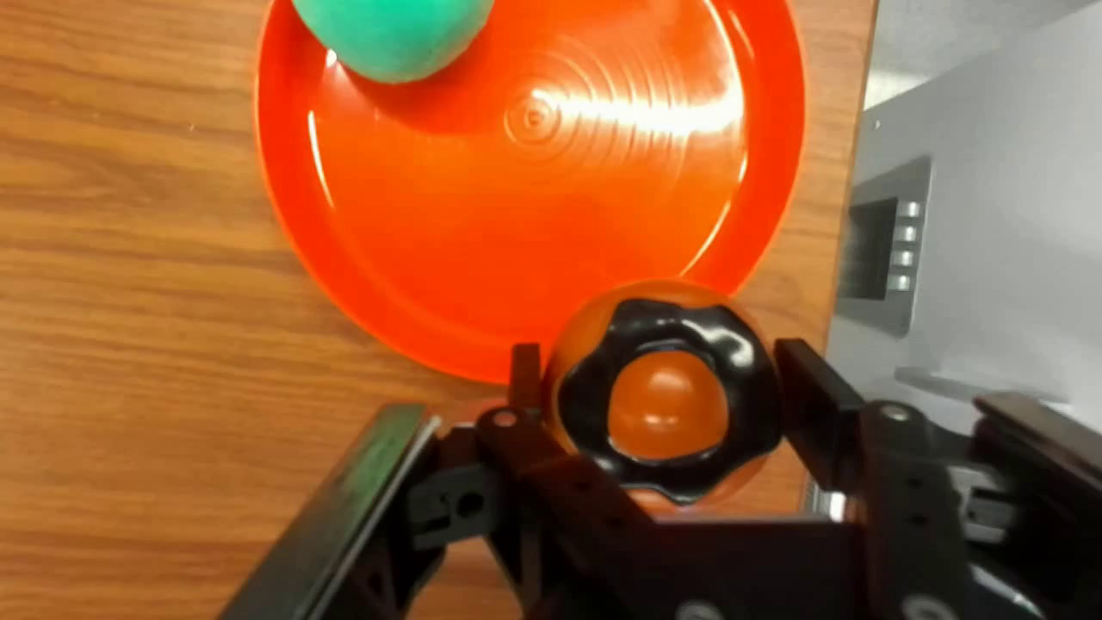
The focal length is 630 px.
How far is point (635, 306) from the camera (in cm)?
15.4
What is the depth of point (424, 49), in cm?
19.5
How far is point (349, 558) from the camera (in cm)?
8.6
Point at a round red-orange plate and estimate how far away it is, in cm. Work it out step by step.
Position in the image: (541, 177)
Endpoints: (269, 190), (789, 190)
Size in pixels = 789 - 269 = 520 px
Physical size ≈ 18.4 cm
Depth = focal length * physical size / size in pixels = 630 * 18.4 / 520 = 22.3 cm
